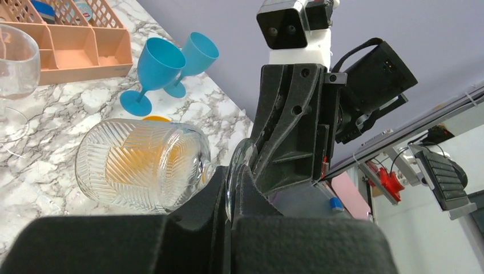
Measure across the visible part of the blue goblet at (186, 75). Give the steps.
Real size ~ 18.3 cm
Opposite edges: (175, 97), (208, 38)
Apparent size = sqrt((208 - 175)**2 + (97 - 38)**2) = 68 px
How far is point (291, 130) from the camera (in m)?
0.21
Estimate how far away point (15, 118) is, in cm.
40.7
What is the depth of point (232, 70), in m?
0.85
